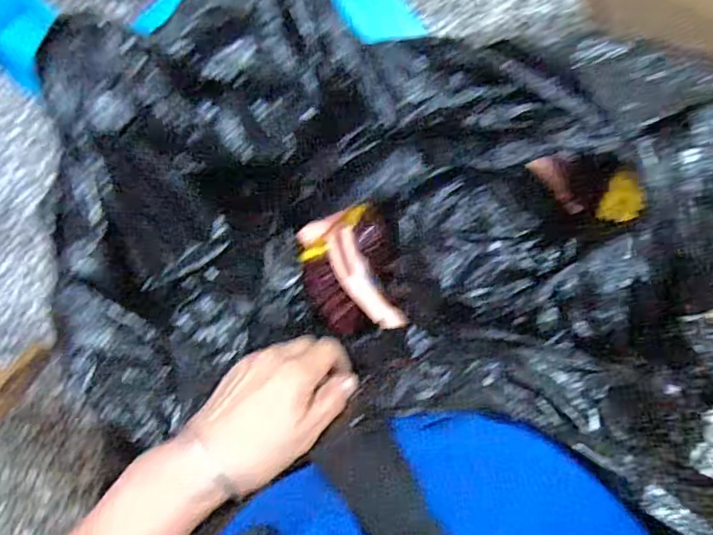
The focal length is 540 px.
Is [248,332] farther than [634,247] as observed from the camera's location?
Yes

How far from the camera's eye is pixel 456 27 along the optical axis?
34.61 inches

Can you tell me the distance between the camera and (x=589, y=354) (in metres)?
0.360

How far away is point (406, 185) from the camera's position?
432 millimetres

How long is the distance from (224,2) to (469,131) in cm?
19.1

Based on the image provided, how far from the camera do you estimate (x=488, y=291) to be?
390 mm

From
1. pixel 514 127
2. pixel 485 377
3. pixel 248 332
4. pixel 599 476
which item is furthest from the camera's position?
pixel 248 332

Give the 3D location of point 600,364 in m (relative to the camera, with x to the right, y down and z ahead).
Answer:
(0.163, 0.065, 0.360)

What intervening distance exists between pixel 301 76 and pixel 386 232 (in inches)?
5.78

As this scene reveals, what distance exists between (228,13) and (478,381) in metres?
0.296

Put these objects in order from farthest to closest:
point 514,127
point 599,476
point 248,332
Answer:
point 248,332 > point 514,127 > point 599,476

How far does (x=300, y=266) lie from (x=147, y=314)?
14.8 cm

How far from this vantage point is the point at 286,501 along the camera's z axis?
27.8cm

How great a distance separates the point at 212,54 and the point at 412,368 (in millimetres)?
251

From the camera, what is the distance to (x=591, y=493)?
0.286 meters

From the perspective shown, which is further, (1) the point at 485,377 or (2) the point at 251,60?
(2) the point at 251,60

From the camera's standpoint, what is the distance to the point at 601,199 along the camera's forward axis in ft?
1.332

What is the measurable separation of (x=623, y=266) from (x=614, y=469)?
5.05 inches

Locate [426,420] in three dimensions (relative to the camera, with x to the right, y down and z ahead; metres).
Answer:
(0.041, 0.090, 0.318)

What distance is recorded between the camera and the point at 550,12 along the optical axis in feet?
2.908

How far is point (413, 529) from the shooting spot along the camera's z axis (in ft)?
0.807

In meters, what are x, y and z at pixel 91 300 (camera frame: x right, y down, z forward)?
(-0.168, 0.021, 0.341)

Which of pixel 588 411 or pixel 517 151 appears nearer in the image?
pixel 588 411
